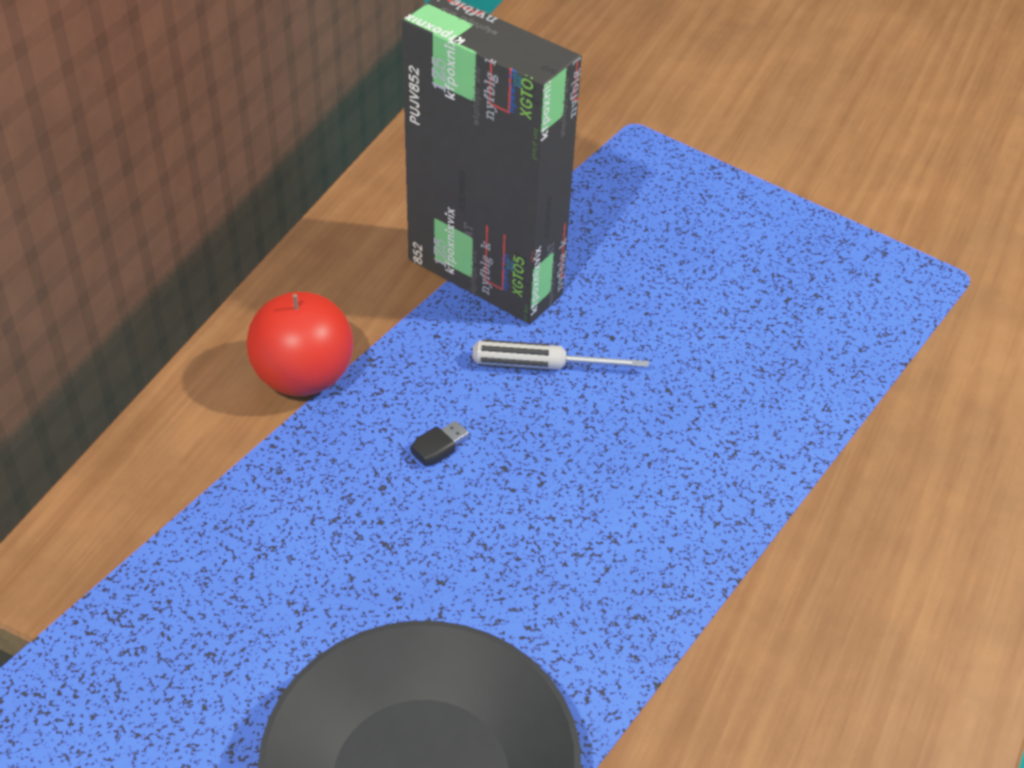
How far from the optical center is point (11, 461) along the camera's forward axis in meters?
1.231

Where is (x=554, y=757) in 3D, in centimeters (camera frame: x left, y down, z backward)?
(-2.0, 17.3, -67.4)

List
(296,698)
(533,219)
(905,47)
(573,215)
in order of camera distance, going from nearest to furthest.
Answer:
(296,698)
(533,219)
(573,215)
(905,47)

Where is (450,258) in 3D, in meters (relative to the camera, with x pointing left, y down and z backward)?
(0.038, -0.078, -0.902)

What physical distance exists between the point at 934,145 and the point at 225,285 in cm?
73.3

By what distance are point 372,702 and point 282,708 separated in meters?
0.046

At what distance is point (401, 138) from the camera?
1.018 m

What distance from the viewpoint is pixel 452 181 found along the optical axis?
85.7 centimetres

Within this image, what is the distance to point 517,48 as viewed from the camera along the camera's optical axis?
0.784 metres

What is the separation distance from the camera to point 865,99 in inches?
42.03

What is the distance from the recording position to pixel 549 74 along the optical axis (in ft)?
2.523

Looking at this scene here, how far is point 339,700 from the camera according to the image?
27.48 inches

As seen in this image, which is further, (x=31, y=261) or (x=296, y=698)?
(x=31, y=261)

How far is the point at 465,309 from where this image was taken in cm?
90.1

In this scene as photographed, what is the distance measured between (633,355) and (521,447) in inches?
3.99

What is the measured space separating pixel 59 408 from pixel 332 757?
0.680 metres
